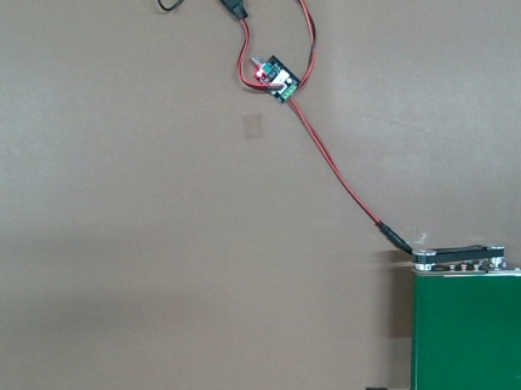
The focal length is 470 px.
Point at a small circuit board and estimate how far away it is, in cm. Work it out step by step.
Pixel: (272, 73)
Endpoints: (256, 58), (292, 94)
Apparent size = √((292 − 256)² + (94 − 58)²) = 51 px
True size ≈ 6.3 cm
Depth = focal length × true size / apparent size = 470 × 6.3 / 51 = 58.1 cm
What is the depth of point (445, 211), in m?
0.60
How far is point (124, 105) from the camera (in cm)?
57.6
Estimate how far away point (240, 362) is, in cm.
62.1
